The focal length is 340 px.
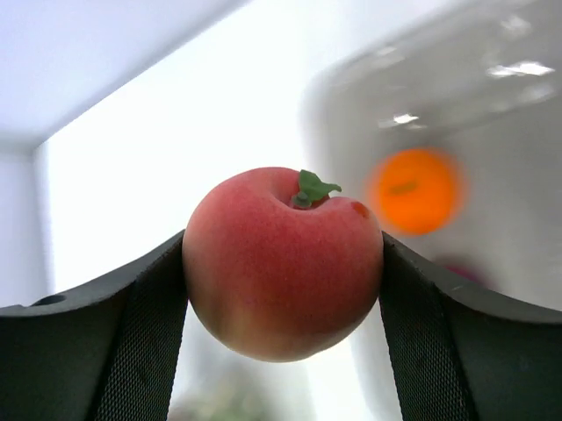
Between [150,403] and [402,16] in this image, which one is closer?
[150,403]

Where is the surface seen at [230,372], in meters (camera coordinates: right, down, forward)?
(-0.075, 0.221, 0.472)

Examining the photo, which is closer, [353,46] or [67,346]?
[67,346]

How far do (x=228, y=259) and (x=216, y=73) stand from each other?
450 millimetres

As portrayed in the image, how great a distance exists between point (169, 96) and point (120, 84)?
14.8cm

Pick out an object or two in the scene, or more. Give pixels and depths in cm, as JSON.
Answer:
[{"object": "peach-coloured fruit", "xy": [283, 261], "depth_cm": 9.5}]

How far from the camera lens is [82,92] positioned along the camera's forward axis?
0.63m

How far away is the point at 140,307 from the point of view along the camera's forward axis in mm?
85

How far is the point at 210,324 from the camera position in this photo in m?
0.11

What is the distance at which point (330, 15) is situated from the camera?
15.26 inches

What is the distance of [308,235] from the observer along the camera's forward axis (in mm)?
99

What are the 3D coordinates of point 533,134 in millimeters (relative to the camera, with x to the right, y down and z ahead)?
(207, -65, 282)

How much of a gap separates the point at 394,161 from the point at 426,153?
0.100 ft

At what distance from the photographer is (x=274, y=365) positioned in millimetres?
431

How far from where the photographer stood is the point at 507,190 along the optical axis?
0.962ft

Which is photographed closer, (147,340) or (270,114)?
(147,340)

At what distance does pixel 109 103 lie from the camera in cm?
64.1

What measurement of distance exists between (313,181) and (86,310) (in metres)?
0.08
